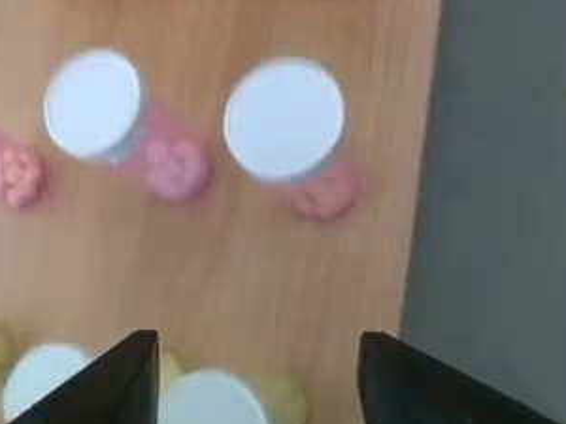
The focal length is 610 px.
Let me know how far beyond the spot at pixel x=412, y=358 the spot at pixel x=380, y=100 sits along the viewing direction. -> 0.101 m
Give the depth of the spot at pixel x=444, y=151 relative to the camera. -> 0.232 m
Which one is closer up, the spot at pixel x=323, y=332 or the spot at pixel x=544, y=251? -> the spot at pixel x=323, y=332
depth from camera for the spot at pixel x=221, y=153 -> 0.201 m
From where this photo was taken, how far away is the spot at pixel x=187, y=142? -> 0.190 m
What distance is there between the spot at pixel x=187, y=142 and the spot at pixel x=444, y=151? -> 0.097 m
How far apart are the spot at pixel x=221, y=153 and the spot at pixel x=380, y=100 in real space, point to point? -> 0.052 m
